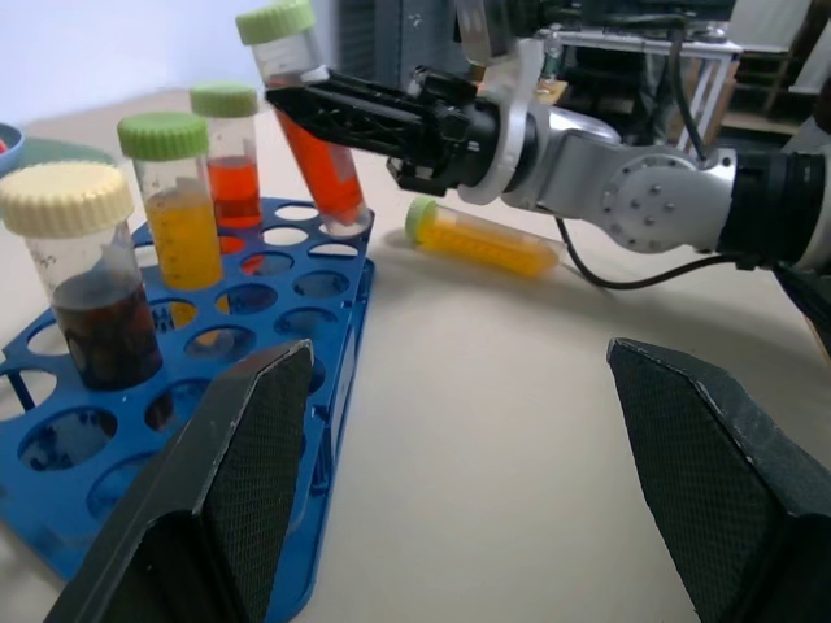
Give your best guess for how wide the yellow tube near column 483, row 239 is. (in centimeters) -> roughly 3.2 centimeters
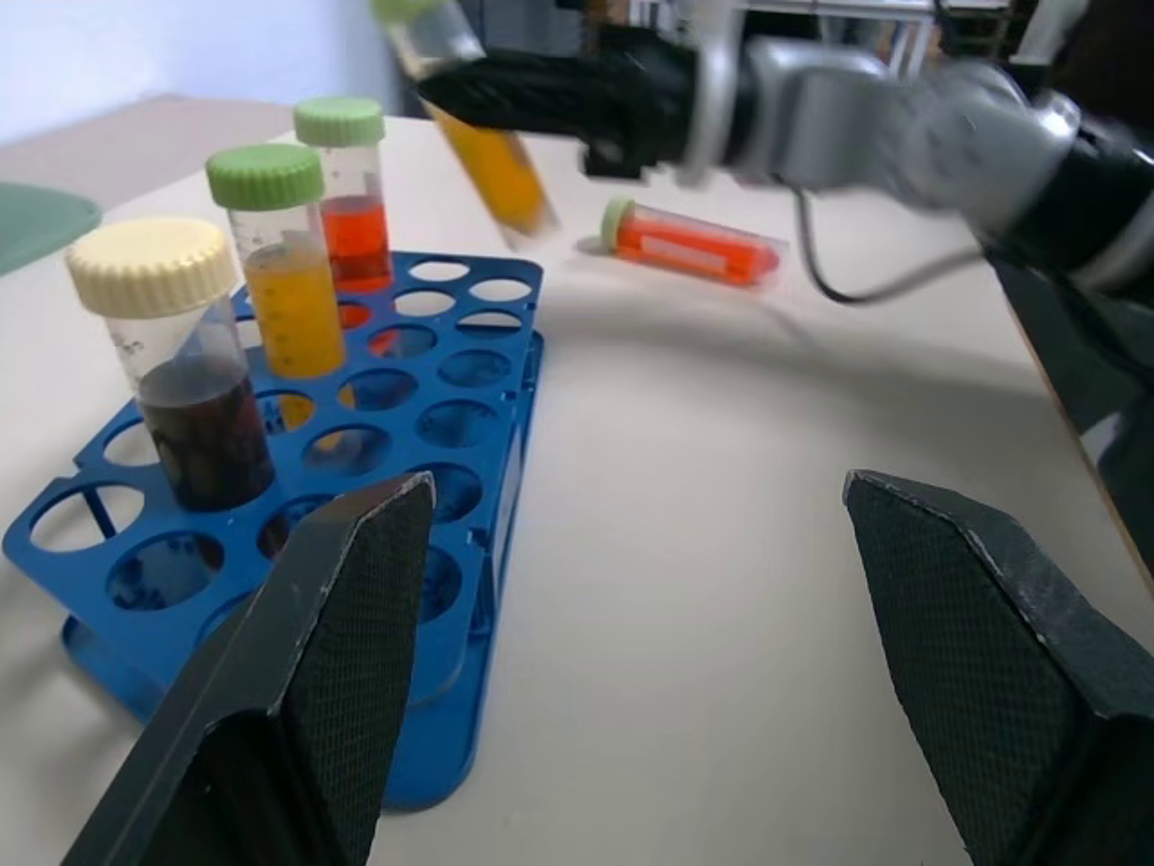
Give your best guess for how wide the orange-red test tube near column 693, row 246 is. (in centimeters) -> roughly 3.3 centimeters
